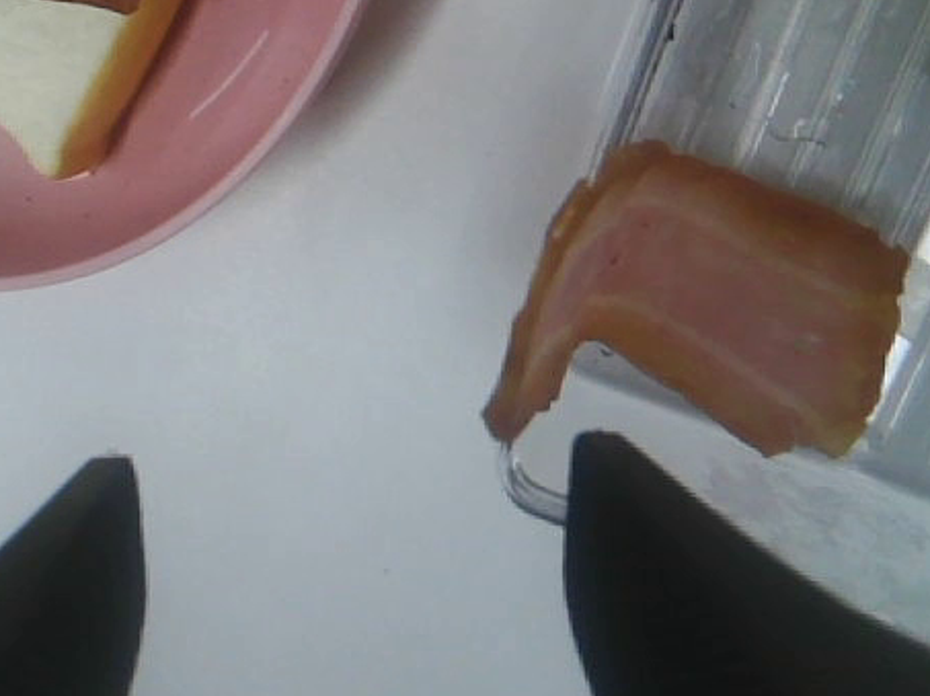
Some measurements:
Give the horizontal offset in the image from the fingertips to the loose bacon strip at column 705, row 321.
7.1 centimetres to the right
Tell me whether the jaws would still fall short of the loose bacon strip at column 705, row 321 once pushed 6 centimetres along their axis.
Yes
